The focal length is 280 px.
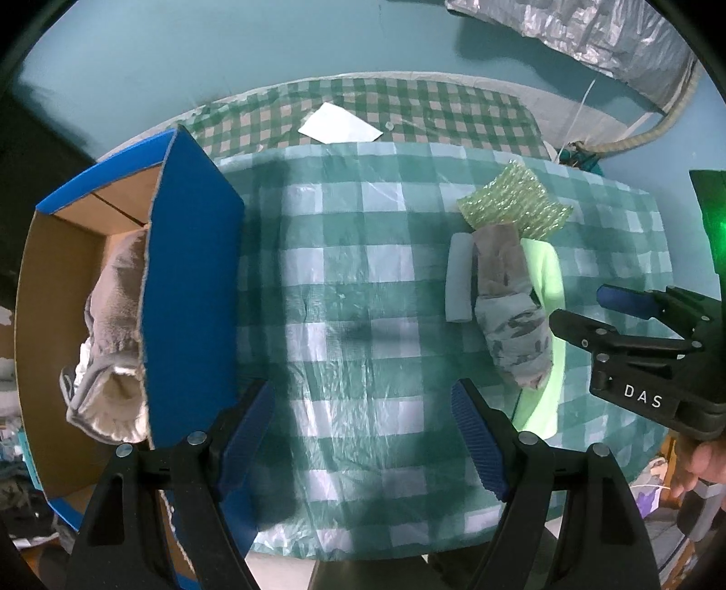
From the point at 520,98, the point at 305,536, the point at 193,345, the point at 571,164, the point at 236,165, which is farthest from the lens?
the point at 571,164

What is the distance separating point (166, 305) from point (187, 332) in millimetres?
24

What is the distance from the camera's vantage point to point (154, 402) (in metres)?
0.093

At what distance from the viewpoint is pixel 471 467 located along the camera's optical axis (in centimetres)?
18.7

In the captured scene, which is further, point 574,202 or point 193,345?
point 574,202

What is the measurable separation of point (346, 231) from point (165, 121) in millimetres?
859

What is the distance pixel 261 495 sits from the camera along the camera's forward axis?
0.179 metres

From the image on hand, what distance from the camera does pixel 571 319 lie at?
0.439 ft

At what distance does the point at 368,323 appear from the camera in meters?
0.207

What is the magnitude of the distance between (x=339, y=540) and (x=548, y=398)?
0.218 meters

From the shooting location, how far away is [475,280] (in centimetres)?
20.0

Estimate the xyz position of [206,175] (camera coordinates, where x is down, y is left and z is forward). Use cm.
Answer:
(-7.9, 10.3, 15.1)

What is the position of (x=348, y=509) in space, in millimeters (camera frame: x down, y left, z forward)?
(176, 12, 179)

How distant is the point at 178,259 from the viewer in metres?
0.125

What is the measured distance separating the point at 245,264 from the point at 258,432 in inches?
6.14

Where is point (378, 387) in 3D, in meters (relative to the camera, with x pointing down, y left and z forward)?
(0.069, -0.012, 0.199)

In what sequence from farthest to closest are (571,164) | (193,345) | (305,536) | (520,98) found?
(571,164) → (520,98) → (305,536) → (193,345)

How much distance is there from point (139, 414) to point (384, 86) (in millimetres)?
823

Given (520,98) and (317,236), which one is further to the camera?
(520,98)

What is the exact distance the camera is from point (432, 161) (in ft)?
0.760

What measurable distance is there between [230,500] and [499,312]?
0.232 meters

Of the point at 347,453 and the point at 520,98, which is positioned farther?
the point at 520,98

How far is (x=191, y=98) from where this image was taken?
536mm
